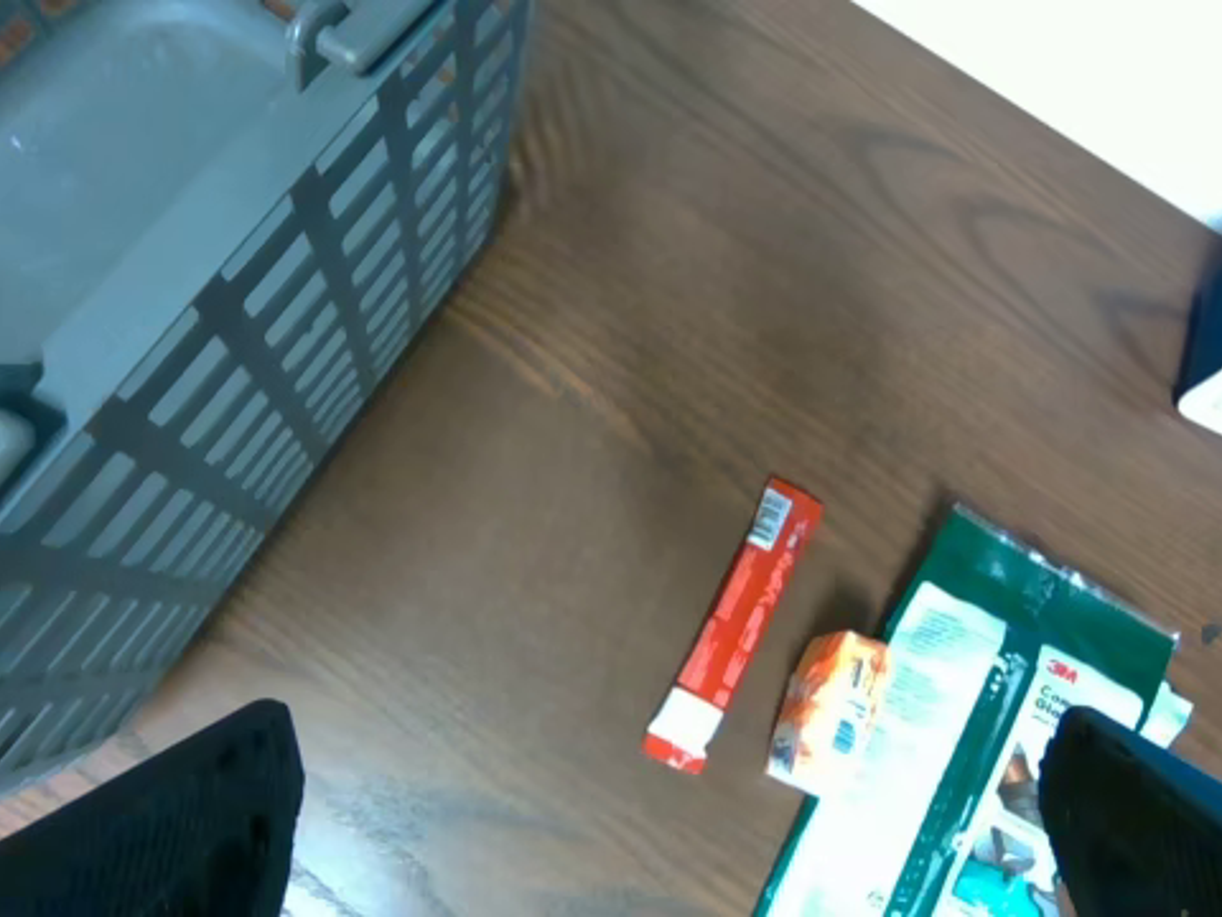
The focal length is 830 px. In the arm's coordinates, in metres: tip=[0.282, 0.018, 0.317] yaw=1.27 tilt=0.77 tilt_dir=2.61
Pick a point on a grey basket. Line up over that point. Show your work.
Grey basket: pixel (120, 378)
Spot straight below the gripper: (530, 712)
Error right in the image: about -0.108 m
Error up in the image: about 0.074 m
Image right, in the arm's axes = (cos(yaw), sin(yaw)) = (cos(1.27), sin(1.27)) = (0.296, 0.955)
Image up, in the arm's axes = (-sin(yaw), cos(yaw)) = (-0.955, 0.296)
Move = error right * image right + error up * image up = -0.108 * (0.296, 0.955) + 0.074 * (-0.955, 0.296) = (-0.103, -0.081) m
New position = tip + move = (0.282, 0.018) + (-0.103, -0.081) = (0.179, -0.063) m
Length of the move = sqrt((-0.103)^2 + (-0.081)^2) = 0.131 m
Lined up to begin with (within 0.02 m)? 0.131 >= 0.02, so no
